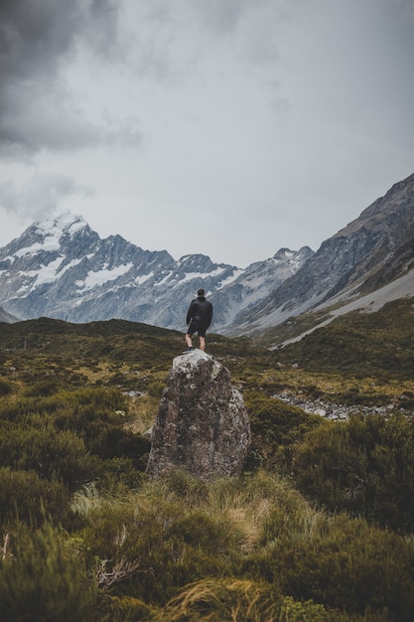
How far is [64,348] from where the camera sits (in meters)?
59.4

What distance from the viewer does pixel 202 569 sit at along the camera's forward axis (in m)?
3.49

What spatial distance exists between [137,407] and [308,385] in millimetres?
17860

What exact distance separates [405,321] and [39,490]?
6702cm

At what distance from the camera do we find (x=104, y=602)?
2.81 meters

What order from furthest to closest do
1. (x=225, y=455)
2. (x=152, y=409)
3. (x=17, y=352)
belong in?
(x=17, y=352)
(x=152, y=409)
(x=225, y=455)

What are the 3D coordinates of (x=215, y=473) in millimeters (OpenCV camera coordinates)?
(202, 3662, 7781)

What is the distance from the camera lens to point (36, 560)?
8.23 ft

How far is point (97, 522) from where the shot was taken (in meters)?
4.36

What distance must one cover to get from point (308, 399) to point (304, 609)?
69.8 ft

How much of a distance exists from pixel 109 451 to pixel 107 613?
5780mm

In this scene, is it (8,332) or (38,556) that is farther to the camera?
(8,332)

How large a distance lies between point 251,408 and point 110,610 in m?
8.86

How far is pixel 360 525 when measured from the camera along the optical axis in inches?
190

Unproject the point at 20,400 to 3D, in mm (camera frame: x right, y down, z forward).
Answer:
(-5673, 2731, 10484)

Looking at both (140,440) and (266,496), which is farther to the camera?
(140,440)

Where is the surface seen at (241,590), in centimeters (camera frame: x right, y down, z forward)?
(31, 250, 309)

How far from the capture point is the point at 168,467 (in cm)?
773

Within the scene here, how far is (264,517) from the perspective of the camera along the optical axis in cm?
546

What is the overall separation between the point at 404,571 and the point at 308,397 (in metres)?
20.8

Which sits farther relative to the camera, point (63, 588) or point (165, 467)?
point (165, 467)

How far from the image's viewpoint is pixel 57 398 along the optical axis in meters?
10.8

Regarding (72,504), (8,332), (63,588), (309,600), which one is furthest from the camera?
(8,332)
